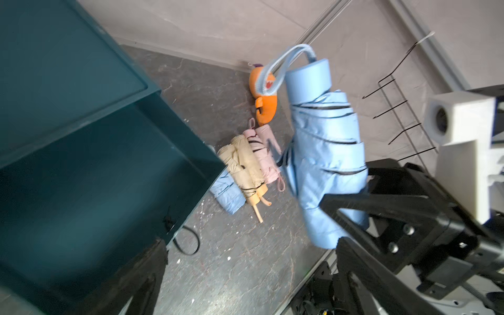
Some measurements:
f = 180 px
The separation between the fingertips and the light blue umbrella at (323, 163) measures 8.3 centimetres.
